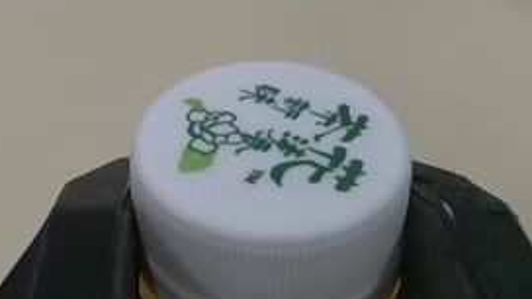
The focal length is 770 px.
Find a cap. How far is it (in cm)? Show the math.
Position in the image: (270, 169)
Endpoints: (135, 208), (405, 208)
Size in pixels = 405 - 135 = 270 px
Actual size ≈ 2.8 cm
Distance = focal length · actual size / size in pixels = 770 · 2.8 / 270 = 8.0 cm
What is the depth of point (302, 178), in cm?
7.9
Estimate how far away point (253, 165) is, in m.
0.081
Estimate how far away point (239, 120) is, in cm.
8.8
